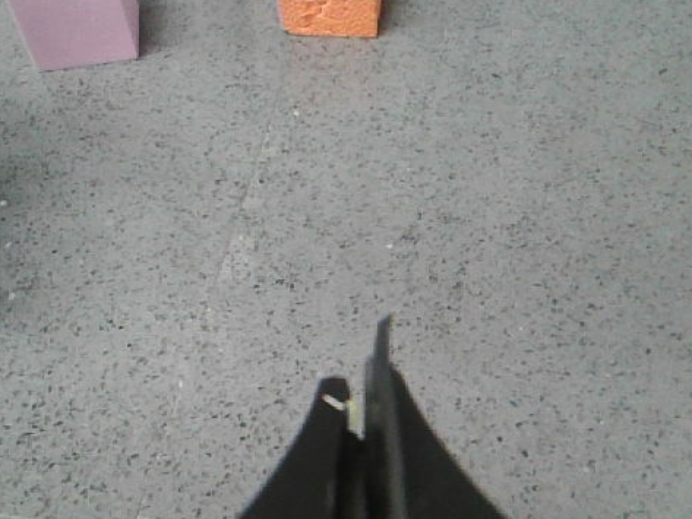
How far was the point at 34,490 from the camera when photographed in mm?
271

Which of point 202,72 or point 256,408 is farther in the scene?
point 202,72

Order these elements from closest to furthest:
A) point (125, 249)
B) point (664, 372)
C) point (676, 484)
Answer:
point (676, 484) < point (664, 372) < point (125, 249)

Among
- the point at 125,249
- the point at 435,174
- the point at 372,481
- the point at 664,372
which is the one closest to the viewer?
the point at 372,481

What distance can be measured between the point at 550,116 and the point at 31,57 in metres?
0.31

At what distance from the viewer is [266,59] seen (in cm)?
43.4

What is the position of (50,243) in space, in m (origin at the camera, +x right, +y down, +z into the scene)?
(-0.142, -0.008, 0.348)

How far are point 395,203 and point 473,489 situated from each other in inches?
10.98

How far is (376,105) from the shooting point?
1.321 feet

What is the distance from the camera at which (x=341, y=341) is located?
306 millimetres

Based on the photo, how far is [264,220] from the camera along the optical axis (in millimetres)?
351

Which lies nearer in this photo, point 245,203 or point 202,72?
point 245,203

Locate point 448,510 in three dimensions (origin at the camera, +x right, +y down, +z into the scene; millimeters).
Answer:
(11, 26, 76)

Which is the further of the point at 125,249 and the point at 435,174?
the point at 435,174

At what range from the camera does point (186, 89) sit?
0.42 meters

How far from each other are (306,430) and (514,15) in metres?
0.41

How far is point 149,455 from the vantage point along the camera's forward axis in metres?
0.28

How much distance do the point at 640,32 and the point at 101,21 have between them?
321 mm

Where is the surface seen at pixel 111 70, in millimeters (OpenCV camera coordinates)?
(-141, -114, 433)

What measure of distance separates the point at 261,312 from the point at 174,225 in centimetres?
7.0

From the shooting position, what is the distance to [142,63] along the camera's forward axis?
43.6 centimetres

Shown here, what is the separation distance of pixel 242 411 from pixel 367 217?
11.4cm

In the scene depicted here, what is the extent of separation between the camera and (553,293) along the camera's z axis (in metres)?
0.32
